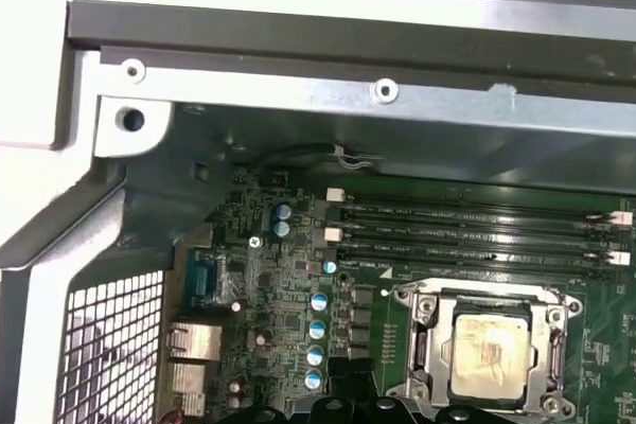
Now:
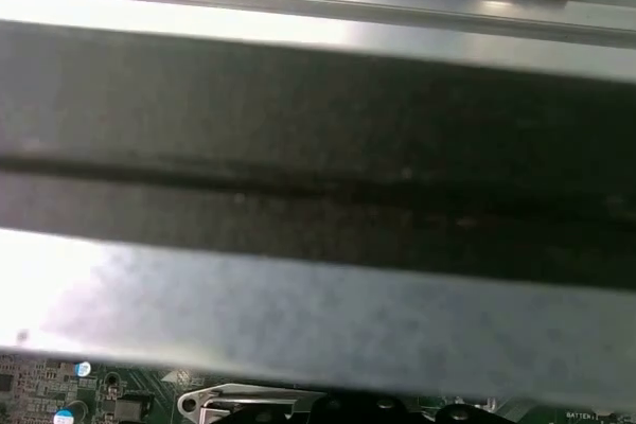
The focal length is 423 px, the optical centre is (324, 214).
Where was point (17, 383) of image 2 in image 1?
[274, 280]
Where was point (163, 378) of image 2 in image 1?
[381, 276]
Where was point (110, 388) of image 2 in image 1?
[343, 283]
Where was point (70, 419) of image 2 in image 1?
[323, 302]
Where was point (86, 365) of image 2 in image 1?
[330, 265]
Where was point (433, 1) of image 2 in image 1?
out of view
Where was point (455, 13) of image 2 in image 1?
out of view
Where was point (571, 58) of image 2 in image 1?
out of view
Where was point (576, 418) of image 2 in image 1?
out of view
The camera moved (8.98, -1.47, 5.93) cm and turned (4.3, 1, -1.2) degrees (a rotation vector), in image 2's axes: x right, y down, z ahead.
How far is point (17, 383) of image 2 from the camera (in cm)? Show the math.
Match in image 1: (274, 280)
Lens distortion: small
Corrected for the turn = (274, 280) rotated by (-4.3, -1, 1.2) degrees = (264, 312)
Shift in x = 264 - 17 = 247 px
Pixels from centre = 264 - 324 = -60 px
Depth = (focal length · move right - pixels from centre · move ahead) / shift = (423 · 8.98 - (-60) · 5.93) / 247 = (3798.54 - (-355.8)) / 247 = 4154.34 / 247 = 16.8 cm
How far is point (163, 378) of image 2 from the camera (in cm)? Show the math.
Match in image 1: (381, 276)
Lens distortion: small
Corrected for the turn = (381, 276) rotated by (-4.3, -1, 1.2) degrees = (373, 310)
Shift in x = 373 - 163 = 210 px
Pixels from centre = 373 - 324 = 49 px
Depth = (focal length · move right - pixels from centre · move ahead) / shift = (423 · 8.98 - 49 · 5.93) / 210 = (3798.54 - 290.57) / 210 = 3507.97 / 210 = 16.7 cm
